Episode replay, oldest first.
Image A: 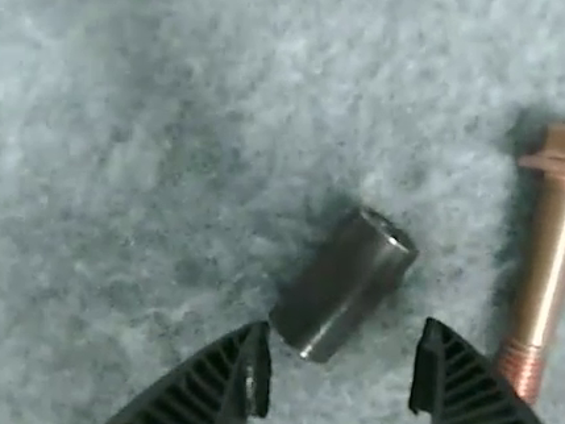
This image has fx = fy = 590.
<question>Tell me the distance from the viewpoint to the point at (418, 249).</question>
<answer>roughly 5.4 in</answer>
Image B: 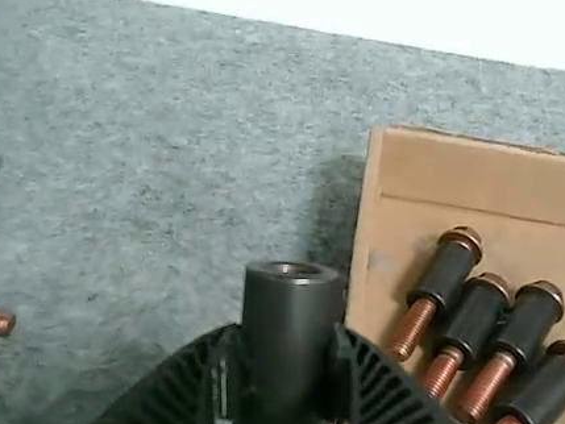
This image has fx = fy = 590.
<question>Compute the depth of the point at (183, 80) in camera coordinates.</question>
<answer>roughly 15.0 in</answer>
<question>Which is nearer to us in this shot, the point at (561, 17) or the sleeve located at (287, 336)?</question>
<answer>the sleeve located at (287, 336)</answer>
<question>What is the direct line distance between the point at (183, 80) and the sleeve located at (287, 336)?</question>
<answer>roughly 11.3 in</answer>
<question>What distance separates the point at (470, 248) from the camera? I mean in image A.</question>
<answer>roughly 5.3 in</answer>
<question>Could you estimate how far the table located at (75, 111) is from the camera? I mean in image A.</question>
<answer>roughly 6.7 in</answer>
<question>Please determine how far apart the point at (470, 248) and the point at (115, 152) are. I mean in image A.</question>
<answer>roughly 3.8 in</answer>
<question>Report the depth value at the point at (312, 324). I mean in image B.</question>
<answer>roughly 4.8 in</answer>
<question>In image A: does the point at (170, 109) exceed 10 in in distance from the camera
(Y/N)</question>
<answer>N</answer>
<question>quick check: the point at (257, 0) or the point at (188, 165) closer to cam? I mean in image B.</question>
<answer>the point at (188, 165)</answer>
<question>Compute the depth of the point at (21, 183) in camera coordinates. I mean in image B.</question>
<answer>roughly 11.8 in</answer>
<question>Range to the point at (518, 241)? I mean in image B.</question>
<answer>roughly 11.5 in</answer>
